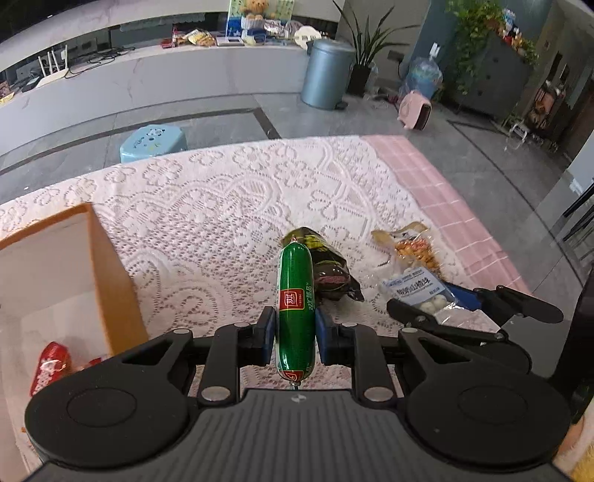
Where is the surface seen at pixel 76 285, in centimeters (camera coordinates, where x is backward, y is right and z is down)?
(-21.6, -22.9, 3.8)

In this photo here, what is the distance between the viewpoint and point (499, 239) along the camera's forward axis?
1116 mm

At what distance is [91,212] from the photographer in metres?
0.17

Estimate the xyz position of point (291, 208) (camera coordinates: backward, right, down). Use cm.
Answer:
(-36.7, -0.9, -5.2)

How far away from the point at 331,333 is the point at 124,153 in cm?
95.7

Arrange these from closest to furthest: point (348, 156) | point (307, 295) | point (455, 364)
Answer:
point (455, 364)
point (307, 295)
point (348, 156)

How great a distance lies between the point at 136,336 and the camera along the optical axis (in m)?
0.19

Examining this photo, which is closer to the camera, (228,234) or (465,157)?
(228,234)

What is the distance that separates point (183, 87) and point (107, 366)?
160.0 centimetres

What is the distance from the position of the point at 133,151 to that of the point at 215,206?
66.8 cm

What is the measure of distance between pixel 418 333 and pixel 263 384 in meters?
0.18

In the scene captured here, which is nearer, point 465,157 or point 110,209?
point 110,209

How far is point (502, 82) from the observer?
1.93 metres

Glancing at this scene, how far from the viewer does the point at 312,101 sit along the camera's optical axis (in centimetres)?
146.7

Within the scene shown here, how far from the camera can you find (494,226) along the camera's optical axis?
3.837 feet

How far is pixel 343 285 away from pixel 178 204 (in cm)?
23.2

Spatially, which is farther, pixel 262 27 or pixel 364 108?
pixel 364 108

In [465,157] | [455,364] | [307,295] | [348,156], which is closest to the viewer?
[455,364]

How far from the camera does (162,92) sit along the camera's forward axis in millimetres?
1208

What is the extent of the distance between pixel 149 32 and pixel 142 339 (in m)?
1.79

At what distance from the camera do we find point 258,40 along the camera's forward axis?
1.23 meters

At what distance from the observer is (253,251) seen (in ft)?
1.04

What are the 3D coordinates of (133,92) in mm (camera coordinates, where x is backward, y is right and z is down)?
(-1124, -883, -836)
